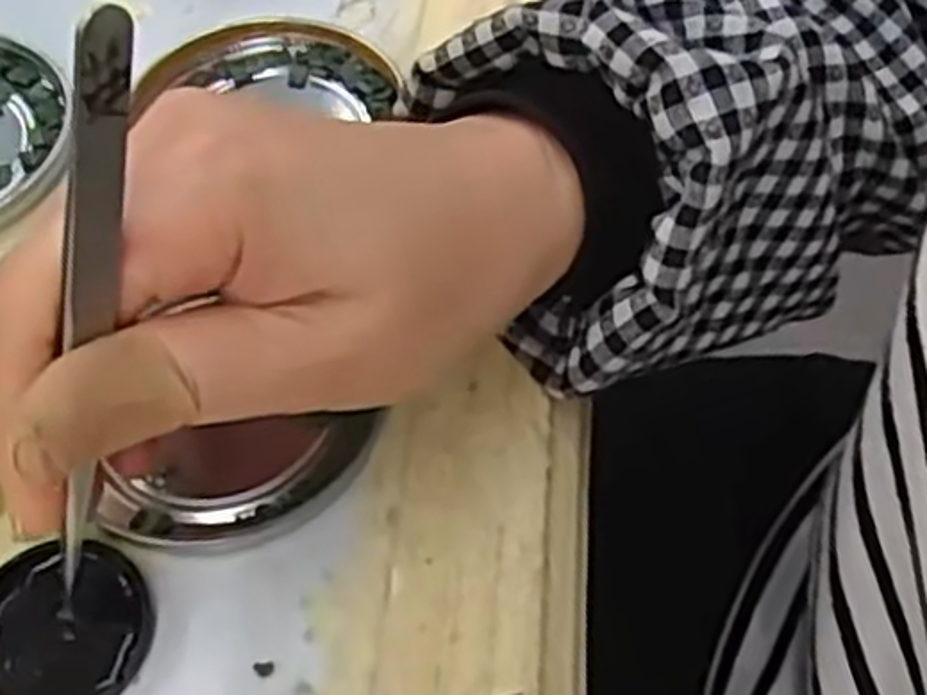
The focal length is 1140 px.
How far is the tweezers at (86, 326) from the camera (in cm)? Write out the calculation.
Edges: (101, 4), (71, 592)
Actual size across the view ≈ 10.3 cm
Size in the image = sqrt((101 - 71)^2 + (592 - 4)^2) = 589 px
Depth = focal length * actual size / size in the image = 1140 * 10.3 / 589 = 19.9 cm
